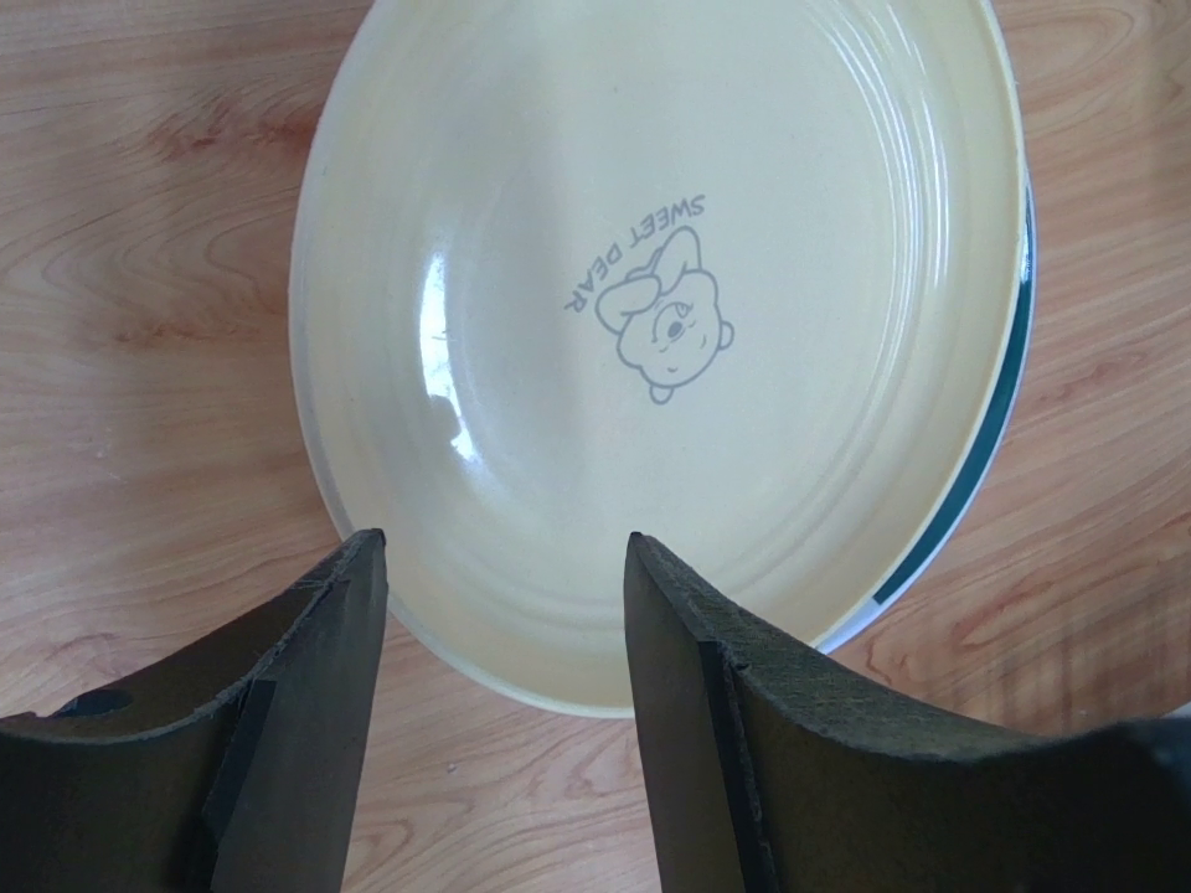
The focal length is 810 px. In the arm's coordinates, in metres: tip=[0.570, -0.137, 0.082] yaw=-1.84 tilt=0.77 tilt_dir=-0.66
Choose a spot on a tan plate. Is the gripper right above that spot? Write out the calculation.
Tan plate: at (663, 318)
Going straight down, the gripper lands at: (439, 500)
Error right in the image ≈ 0.062 m
Error up in the image ≈ 0.043 m
Image right, in the arm's axes = (cos(yaw), sin(yaw)) = (cos(-1.84), sin(-1.84)) = (-0.266, -0.964)
Image up, in the arm's axes = (-sin(yaw), cos(yaw)) = (0.964, -0.266)
Move = error right × image right + error up × image up = 0.062 × (-0.266, -0.964) + 0.043 × (0.964, -0.266) = (0.025, -0.071) m
Goal = tip + move = (0.570, -0.137) + (0.025, -0.071) = (0.595, -0.208) m
Distance to move = √(0.025² + (-0.071)²) = 0.075 m
Lined up (within 0.02 m)? 0.075 ≥ 0.02, so no
